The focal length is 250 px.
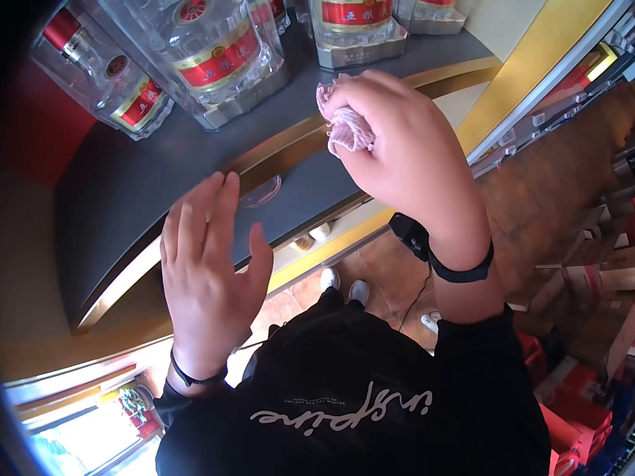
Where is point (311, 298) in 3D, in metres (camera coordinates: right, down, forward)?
(-0.043, 0.379, 1.521)

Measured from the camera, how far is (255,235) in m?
0.215

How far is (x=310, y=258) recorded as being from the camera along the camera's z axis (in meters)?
0.984

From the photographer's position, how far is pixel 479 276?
198 mm

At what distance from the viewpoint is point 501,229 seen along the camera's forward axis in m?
1.388

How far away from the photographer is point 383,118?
141 mm

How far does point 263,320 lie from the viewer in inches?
60.20

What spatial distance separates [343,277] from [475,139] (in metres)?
1.222

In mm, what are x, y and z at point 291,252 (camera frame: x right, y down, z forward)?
(-103, 57, 970)

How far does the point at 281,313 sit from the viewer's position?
1540 millimetres

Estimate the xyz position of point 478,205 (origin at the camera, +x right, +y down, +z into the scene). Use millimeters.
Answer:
(125, -26, 160)

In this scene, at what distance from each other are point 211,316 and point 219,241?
0.204 feet

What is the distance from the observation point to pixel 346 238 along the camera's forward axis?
39.23 inches

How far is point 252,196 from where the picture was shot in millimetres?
615
